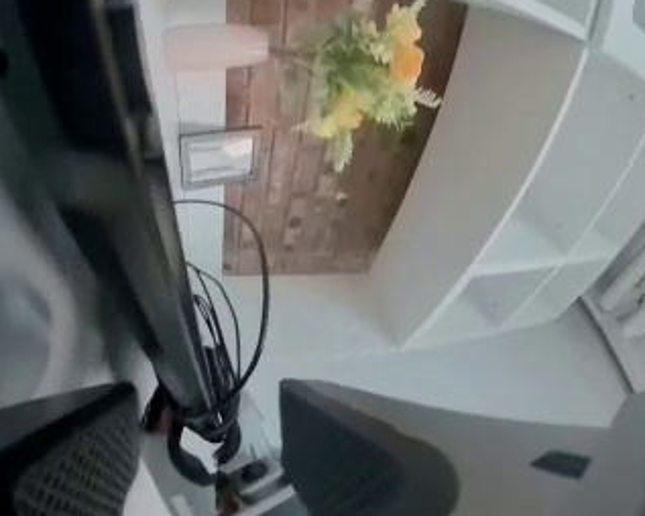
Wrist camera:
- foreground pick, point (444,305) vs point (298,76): Point (298,76).
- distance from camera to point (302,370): 66.7 centimeters.
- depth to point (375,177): 75.4 centimeters.
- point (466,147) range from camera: 53.2 centimeters.
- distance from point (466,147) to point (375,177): 25.6 centimeters.
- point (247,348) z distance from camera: 65.3 centimeters.
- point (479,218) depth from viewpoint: 52.9 centimeters.
